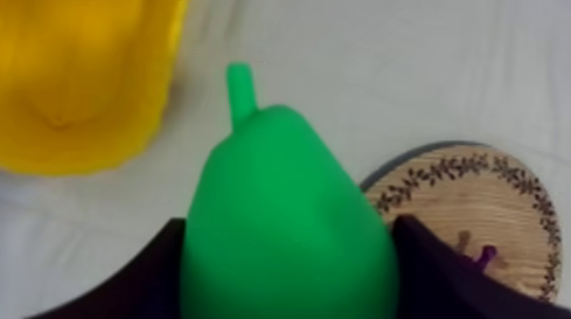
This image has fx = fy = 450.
Tell me the distance between the camera and the surface at (310,279). Answer in cm.

Looking through the camera, the surface at (310,279) is about 11.0 cm away.

Determine the distance from the pear @ (285,219) to the surface at (388,97). Answer in cm.

Going straight from the pear @ (285,219) to the surface at (388,97) covers 34.0 cm.

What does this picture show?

A green pear, probably a toy, is held up close to the camera between dark gripper fingers above a white surface.

What's the z-distance of the surface at (554,208) from the camera? Answer in cm.

From the look of it, the surface at (554,208) is 44.9 cm from the camera.

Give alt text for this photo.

Blurry close-up of a green toy-like pear in a gripper, with a yellow container and a round wooden board behind it.

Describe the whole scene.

A smooth green pear with a stem fills the lower middle of the view, with dark gripper fingers on both sides. Behind it, a yellow container sits at the upper left on a white, cloth-like surface. At the lower right is a round wooden board with a dark leafy border and a small purple object partly visible on it.

Which sits closer to the camera, the pear @ (285,219) or the surface at (89,202), in this frame?

Checking the pear @ (285,219) against the surface at (89,202), the one with less depth is the pear @ (285,219).

